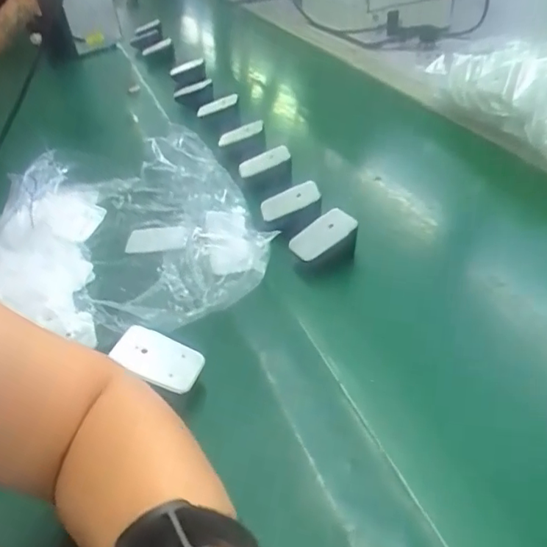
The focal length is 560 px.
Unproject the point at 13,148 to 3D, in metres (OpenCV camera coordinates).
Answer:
(-0.473, -0.228, 1.018)

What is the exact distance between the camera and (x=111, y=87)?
3.248ft

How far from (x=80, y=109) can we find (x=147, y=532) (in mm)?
904

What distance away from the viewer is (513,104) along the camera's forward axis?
2.223 feet

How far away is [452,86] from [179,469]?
720 mm

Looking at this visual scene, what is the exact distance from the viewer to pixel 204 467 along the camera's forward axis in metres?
0.275

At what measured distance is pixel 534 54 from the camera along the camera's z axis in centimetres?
66.4

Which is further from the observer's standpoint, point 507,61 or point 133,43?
point 133,43

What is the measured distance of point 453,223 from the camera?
807 mm

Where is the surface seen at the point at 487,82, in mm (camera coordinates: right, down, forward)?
(273, -243, 711)

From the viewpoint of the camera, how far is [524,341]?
721mm

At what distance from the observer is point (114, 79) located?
1.007 m

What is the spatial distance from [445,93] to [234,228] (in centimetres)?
41.2

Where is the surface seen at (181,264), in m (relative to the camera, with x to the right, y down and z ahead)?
(-0.089, -0.009, 0.536)

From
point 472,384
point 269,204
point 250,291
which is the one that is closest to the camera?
point 250,291

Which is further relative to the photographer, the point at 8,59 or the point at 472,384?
the point at 8,59

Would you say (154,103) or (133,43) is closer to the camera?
(154,103)

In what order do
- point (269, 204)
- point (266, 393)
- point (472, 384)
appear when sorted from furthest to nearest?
point (472, 384), point (269, 204), point (266, 393)

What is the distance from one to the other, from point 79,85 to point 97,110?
8.7cm

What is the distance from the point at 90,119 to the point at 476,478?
840 millimetres

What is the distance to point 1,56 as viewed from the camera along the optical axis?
1084 mm

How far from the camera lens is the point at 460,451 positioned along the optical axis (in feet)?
2.733

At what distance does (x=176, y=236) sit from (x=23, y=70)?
722 mm
